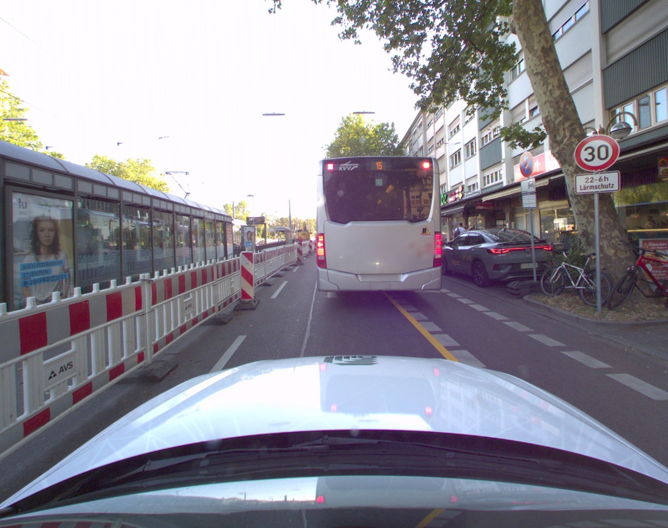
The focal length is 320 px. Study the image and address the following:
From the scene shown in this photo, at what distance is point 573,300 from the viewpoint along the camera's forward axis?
609 centimetres

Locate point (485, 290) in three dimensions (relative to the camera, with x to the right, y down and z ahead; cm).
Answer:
(397, 67, 839)

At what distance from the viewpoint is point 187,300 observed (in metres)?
4.88

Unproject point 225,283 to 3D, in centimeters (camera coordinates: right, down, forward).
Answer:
(-213, 36, 658)

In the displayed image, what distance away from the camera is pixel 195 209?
11.9 m

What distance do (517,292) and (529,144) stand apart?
332 cm

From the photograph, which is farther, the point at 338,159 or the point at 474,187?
the point at 474,187

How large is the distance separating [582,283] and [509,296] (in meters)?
1.70

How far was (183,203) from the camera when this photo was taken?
11255mm

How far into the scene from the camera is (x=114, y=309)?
10.7ft

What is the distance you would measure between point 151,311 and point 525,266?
8.07 meters

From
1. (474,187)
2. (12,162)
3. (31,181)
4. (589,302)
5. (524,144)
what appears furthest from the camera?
(474,187)

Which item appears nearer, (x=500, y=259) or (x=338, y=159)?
(x=338, y=159)

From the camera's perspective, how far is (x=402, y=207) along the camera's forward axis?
6.26 m

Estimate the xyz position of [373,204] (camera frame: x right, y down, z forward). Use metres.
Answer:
(0.80, -1.18, 6.29)

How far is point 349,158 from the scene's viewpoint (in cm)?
624

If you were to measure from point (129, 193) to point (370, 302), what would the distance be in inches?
244

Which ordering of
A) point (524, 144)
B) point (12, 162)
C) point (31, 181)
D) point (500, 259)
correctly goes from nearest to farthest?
point (12, 162), point (31, 181), point (524, 144), point (500, 259)

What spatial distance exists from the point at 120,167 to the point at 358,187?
6593 cm

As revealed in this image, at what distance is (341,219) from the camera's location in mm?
6339

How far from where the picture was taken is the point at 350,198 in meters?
6.31

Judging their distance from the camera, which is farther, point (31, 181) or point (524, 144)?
point (524, 144)

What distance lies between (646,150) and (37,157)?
528 inches
